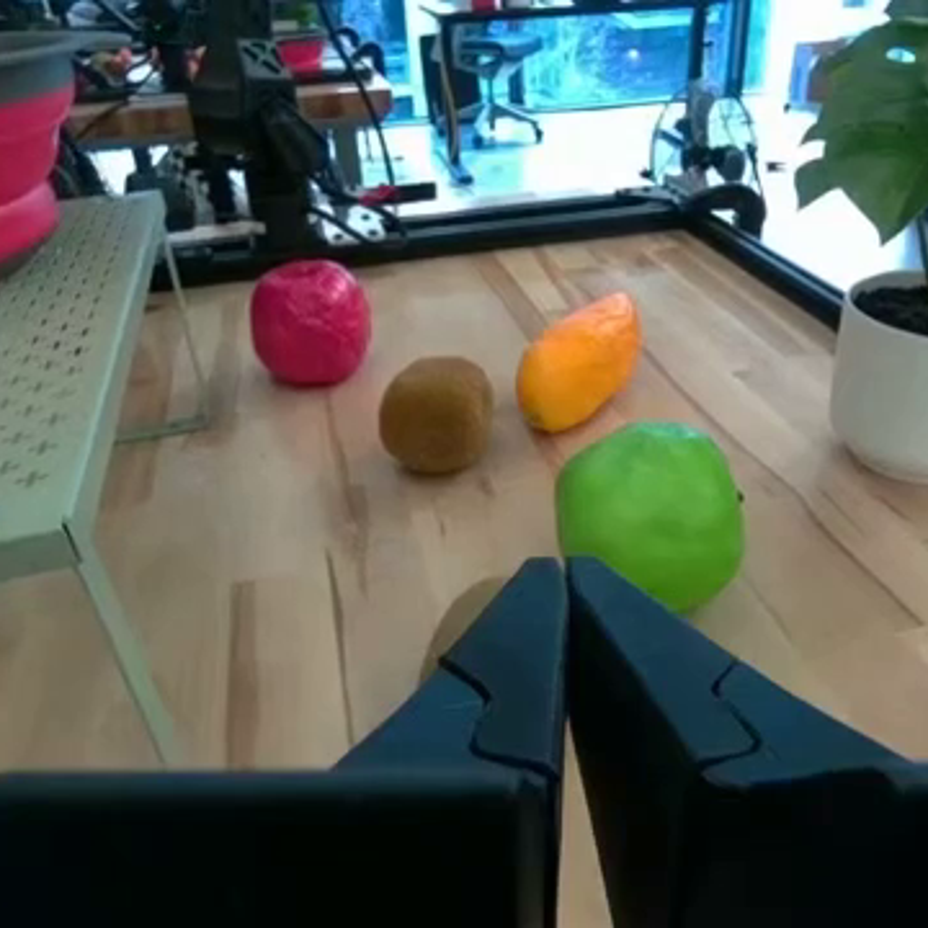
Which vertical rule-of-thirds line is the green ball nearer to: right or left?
right
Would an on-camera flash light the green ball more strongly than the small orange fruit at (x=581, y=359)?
yes
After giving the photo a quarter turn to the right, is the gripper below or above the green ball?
above
